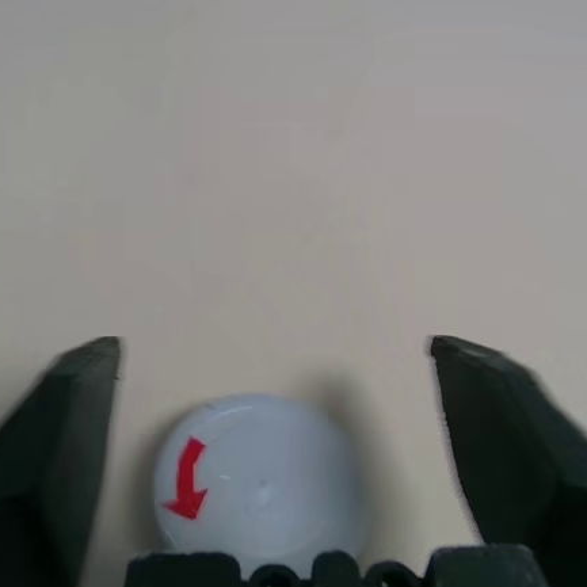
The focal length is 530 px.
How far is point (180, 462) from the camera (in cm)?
14.8
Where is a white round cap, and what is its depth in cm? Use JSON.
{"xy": [255, 475], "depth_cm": 14.5}
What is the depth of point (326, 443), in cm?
15.2
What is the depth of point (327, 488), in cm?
14.5
